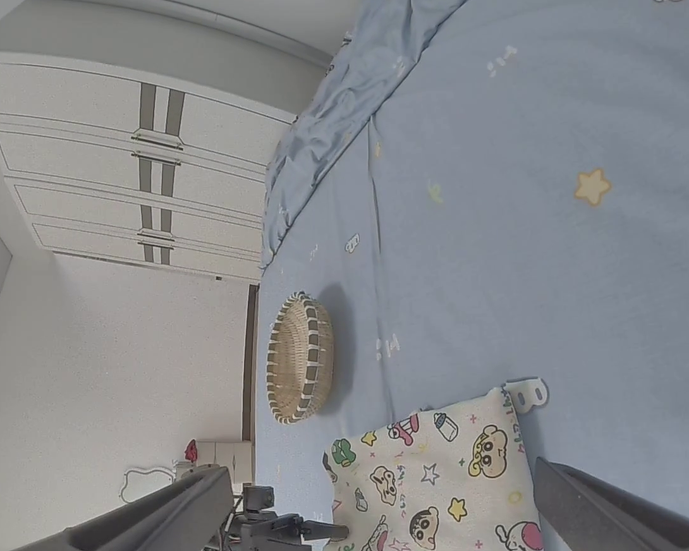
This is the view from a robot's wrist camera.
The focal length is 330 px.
sensor-to-surface at (299, 374) distance: 0.74 m.
the surface at (440, 83) camera range: 0.48 m.
the surface at (98, 239) distance to camera: 1.95 m.
the surface at (145, 285) z-depth: 3.07 m.
measured depth of the surface at (442, 54): 0.49 m.
camera distance difference the surface at (426, 287) vs the surface at (656, 375): 0.26 m.
